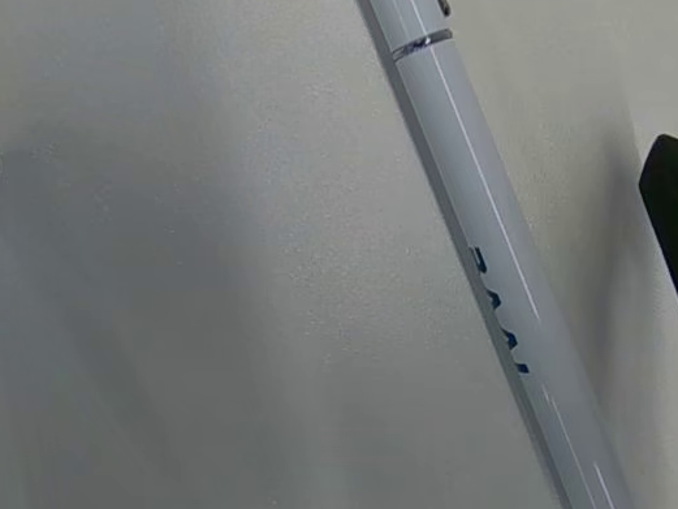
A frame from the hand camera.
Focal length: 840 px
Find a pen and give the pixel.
(x=465, y=169)

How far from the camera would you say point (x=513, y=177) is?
13.8 centimeters

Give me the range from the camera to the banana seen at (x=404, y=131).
No banana visible

